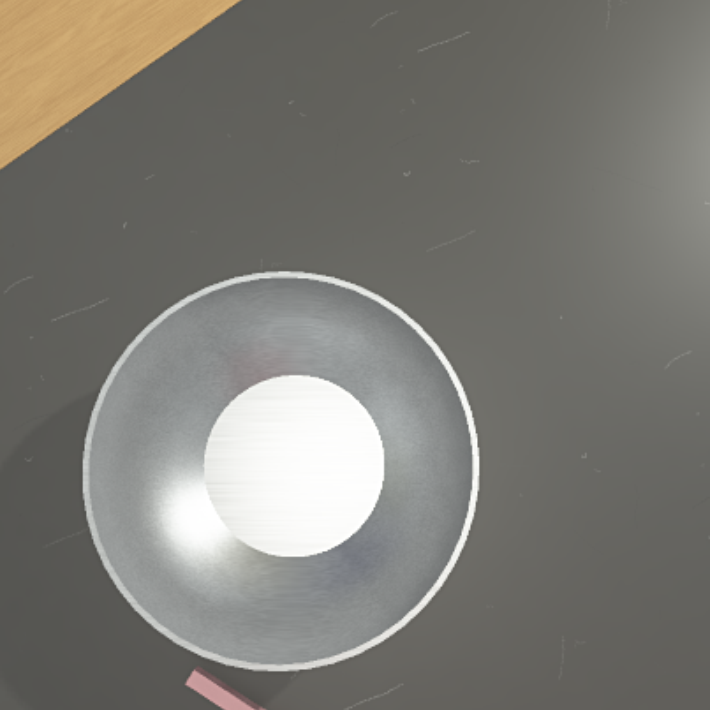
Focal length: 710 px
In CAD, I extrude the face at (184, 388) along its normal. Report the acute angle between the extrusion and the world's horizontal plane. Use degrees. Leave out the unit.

46

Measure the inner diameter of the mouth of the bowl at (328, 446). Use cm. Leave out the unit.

17.7

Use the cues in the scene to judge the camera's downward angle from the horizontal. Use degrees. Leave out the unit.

81

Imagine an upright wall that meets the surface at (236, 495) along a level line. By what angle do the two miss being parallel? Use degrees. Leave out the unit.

90

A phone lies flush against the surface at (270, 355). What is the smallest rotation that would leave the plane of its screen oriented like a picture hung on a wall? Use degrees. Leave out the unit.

52

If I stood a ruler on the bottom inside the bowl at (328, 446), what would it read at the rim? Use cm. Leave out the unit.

6.0

